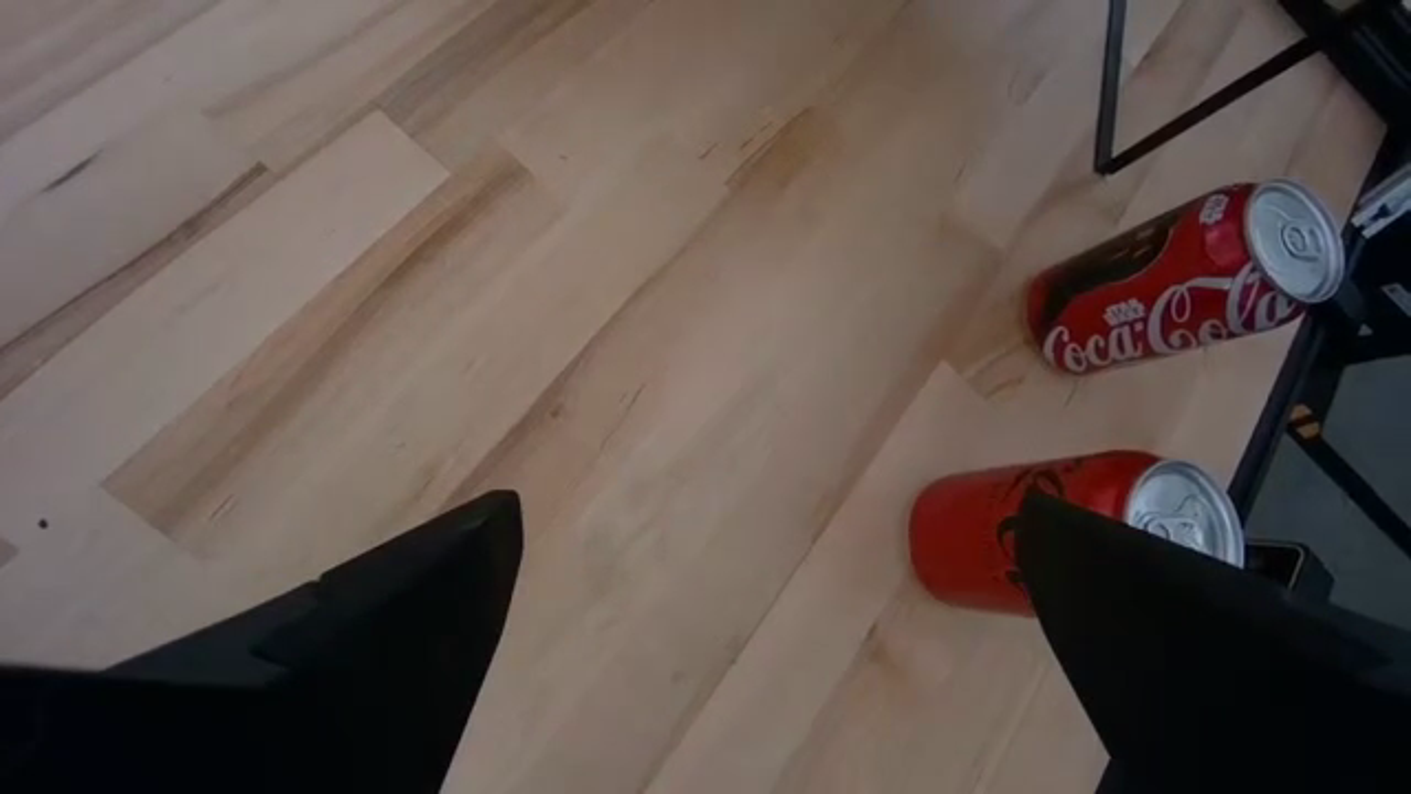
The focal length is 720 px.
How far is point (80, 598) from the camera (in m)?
0.243
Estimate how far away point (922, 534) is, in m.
0.334
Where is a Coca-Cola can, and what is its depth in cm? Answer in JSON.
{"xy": [1213, 274], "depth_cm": 29.3}
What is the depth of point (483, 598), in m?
0.092
